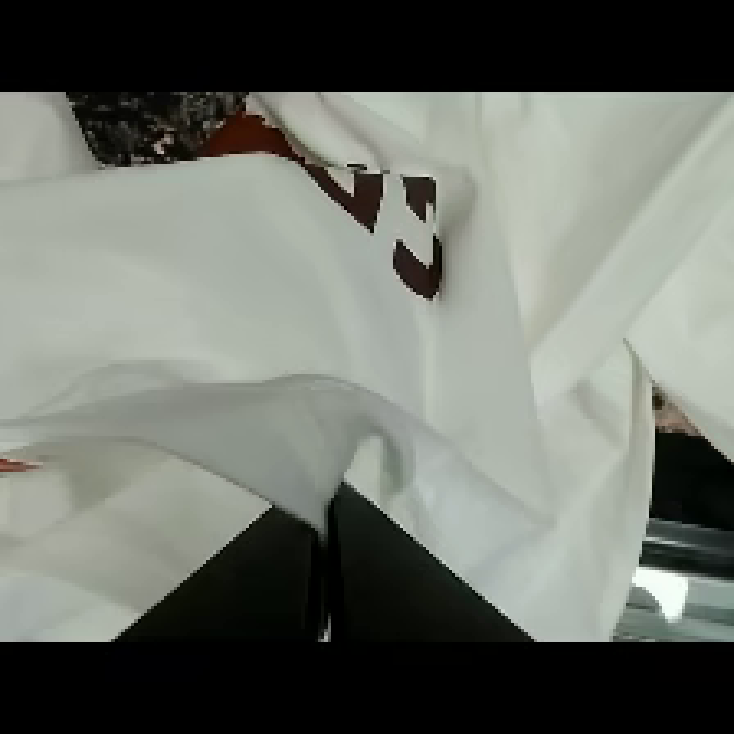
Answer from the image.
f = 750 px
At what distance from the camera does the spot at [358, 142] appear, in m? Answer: About 0.292 metres from the camera.
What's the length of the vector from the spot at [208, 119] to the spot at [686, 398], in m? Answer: approx 0.228 metres
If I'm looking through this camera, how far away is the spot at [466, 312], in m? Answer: 0.305 metres or so.
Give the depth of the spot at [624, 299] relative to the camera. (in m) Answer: The camera is 0.296 metres from the spot at [624, 299].
